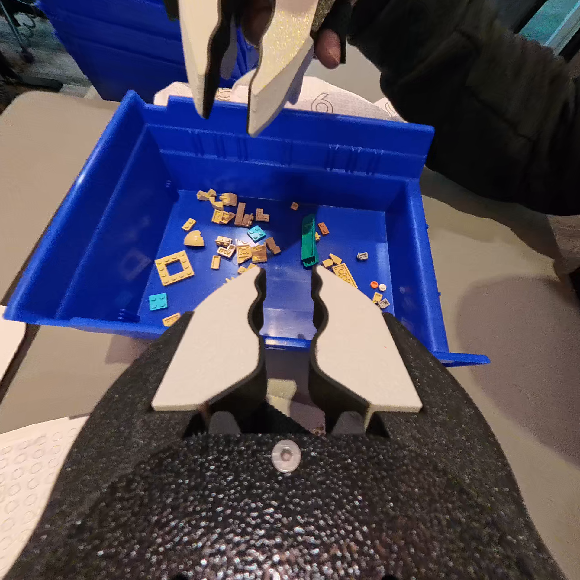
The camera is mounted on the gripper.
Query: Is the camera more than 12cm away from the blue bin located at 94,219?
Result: yep
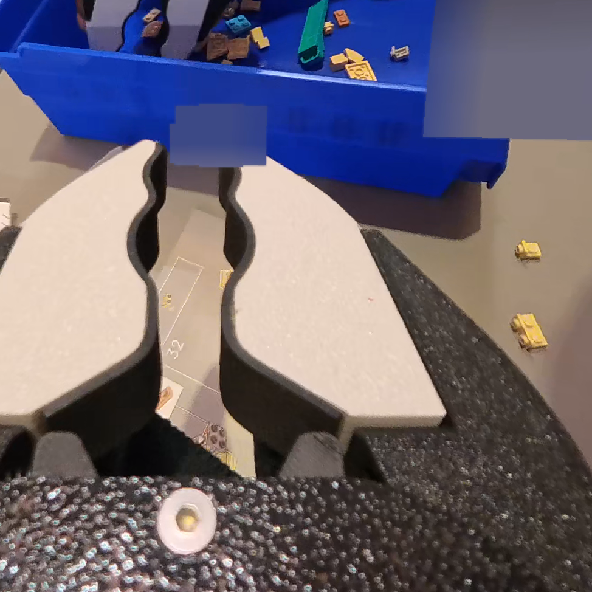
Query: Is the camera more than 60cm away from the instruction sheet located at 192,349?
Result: nope
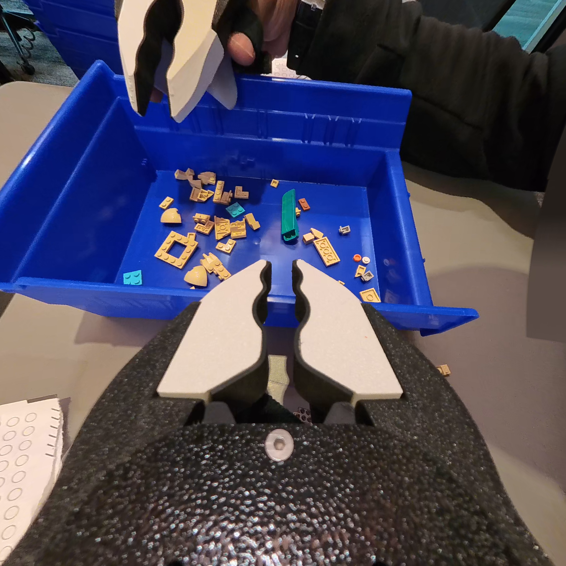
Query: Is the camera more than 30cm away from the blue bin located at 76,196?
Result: nope
